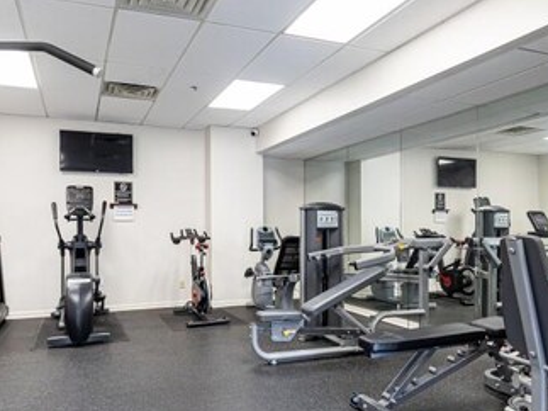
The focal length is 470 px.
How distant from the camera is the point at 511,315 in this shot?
7.99ft

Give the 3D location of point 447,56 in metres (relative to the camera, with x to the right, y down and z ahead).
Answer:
(1.28, -1.09, 3.47)

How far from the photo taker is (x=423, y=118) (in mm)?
5363

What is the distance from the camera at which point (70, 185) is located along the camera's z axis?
269 inches

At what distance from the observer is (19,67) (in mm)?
4773

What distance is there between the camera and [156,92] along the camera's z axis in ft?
18.1

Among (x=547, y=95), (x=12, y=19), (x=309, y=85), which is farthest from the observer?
(x=309, y=85)

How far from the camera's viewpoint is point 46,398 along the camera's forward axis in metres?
3.42

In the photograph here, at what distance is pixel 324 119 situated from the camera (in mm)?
5353

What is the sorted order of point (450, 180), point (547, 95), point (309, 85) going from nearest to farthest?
1. point (547, 95)
2. point (309, 85)
3. point (450, 180)

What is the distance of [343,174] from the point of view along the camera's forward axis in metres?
7.99

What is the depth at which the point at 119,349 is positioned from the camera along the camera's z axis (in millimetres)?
4809

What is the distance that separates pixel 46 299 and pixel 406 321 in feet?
16.1

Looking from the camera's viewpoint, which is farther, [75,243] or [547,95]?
[75,243]

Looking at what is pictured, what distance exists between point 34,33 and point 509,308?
3865 mm

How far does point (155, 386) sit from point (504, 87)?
3921 mm

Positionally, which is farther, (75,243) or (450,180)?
(450,180)

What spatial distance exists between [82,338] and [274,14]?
3.67 metres

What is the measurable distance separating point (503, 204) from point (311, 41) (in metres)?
4.45

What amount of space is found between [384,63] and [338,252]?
1756 mm

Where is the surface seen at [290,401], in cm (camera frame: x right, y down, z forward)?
(13, 139, 327)

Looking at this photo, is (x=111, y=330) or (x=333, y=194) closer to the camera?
(x=111, y=330)

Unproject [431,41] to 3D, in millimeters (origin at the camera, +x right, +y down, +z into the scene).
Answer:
(1223, -1254, 3631)
